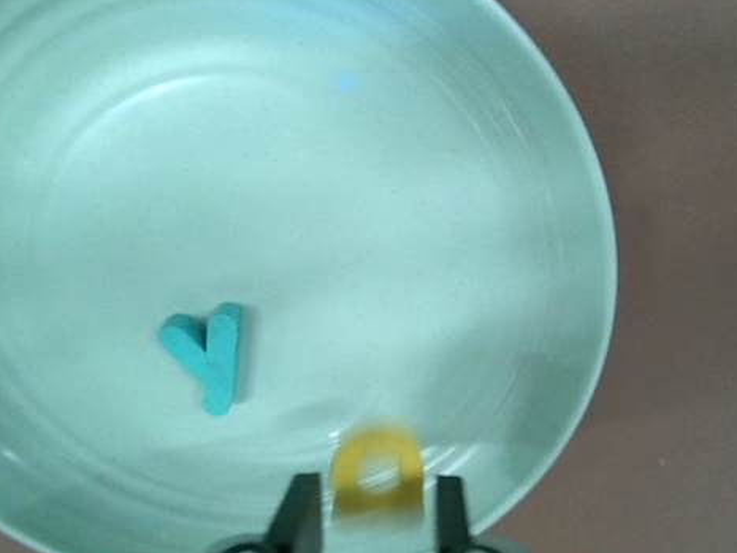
- the spot at pixel (572, 192) depth from viewpoint (millimetres): 148
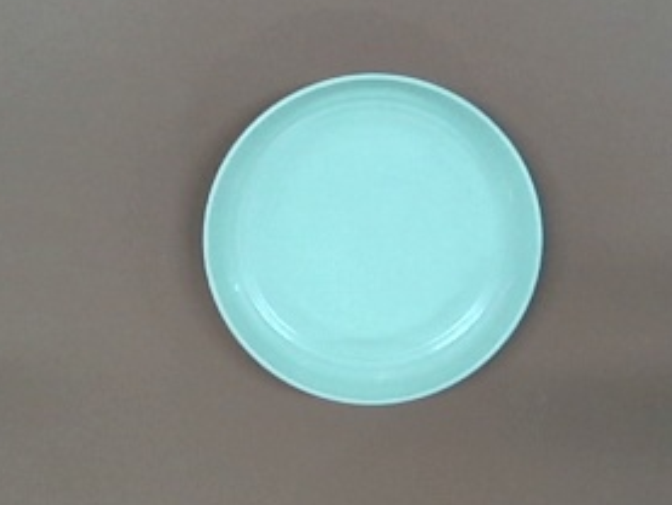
- the spot at pixel (348, 15) depth from viewpoint (millimetres): 544
